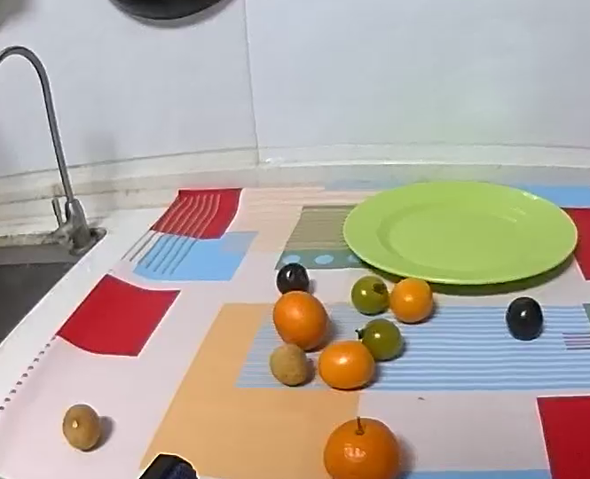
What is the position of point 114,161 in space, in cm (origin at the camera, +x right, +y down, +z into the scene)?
(-24.6, -10.6, 70.3)

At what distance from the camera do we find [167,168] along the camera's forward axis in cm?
68.1

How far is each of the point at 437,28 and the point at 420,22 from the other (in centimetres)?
2.0

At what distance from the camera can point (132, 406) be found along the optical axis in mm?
353

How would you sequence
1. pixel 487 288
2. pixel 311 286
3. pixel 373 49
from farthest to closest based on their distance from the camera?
pixel 373 49 > pixel 311 286 > pixel 487 288

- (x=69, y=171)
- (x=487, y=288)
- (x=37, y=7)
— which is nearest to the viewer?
(x=487, y=288)

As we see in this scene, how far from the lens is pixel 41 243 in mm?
679

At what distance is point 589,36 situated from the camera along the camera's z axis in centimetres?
49.8

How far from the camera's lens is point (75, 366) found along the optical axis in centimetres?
40.0

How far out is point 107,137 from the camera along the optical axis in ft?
2.263

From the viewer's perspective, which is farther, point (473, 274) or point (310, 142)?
point (310, 142)

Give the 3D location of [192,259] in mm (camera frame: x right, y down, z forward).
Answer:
(-102, 18, 540)

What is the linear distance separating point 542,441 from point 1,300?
691 mm

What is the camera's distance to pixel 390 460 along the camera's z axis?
0.254 meters

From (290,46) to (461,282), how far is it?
336mm

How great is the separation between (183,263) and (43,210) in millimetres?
329

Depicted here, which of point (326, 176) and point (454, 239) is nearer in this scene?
point (454, 239)

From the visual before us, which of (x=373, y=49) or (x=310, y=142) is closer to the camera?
(x=373, y=49)

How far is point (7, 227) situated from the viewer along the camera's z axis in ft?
2.428

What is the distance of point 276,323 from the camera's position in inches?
15.04

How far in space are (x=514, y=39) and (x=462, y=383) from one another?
1.267 ft

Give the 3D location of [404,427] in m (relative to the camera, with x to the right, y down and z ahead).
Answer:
(0.062, 0.111, 0.304)

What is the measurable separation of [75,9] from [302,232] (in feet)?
1.373
